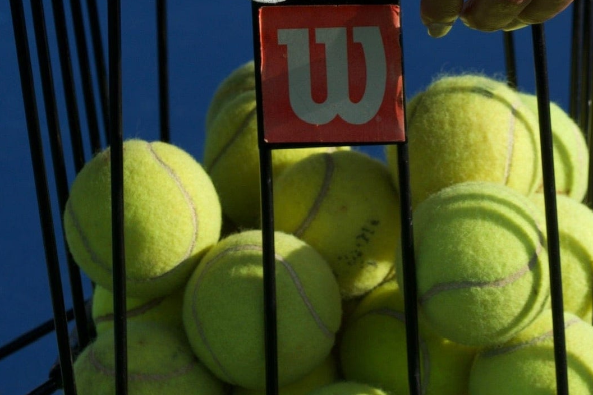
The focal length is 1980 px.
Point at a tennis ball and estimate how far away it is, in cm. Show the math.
Position in the image: (243, 309)
Edge pixels: (184, 318), (339, 299)
Span in pixels = sqrt((339 - 184)**2 + (318 - 299)**2) = 156 px
Real span ~ 6.7 cm
Depth = focal length * real span / span in pixels = 1980 * 6.7 / 156 = 85.0 cm
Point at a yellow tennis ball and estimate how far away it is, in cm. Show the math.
Position in the image: (479, 263)
Edge pixels: (468, 184), (490, 345)
Span in pixels = sqrt((490 - 468)**2 + (345 - 184)**2) = 162 px
Real span ~ 6.8 cm
Depth = focal length * real span / span in pixels = 1980 * 6.8 / 162 = 83.1 cm
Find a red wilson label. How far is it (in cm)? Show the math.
Position in the image: (331, 74)
Edge pixels: (260, 25), (403, 123)
Span in pixels = sqrt((403 - 260)**2 + (123 - 25)**2) = 173 px
Real span ~ 7.0 cm
Depth = focal length * real span / span in pixels = 1980 * 7.0 / 173 = 80.1 cm
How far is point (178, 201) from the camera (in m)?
0.869
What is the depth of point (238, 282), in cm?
84.5
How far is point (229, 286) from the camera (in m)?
0.846
